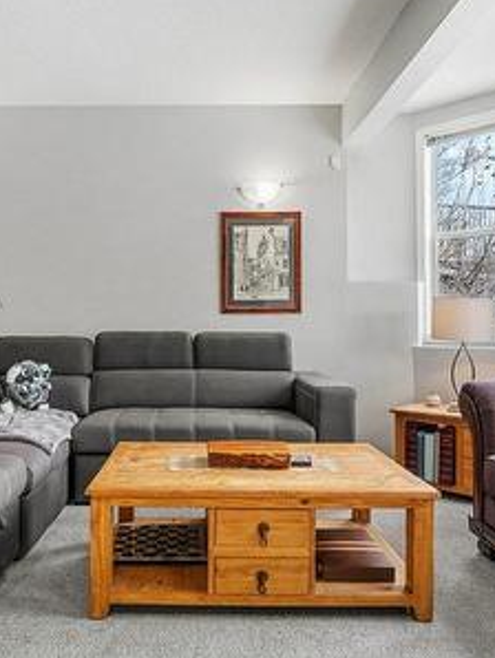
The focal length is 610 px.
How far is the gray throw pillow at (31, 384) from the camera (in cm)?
360.0
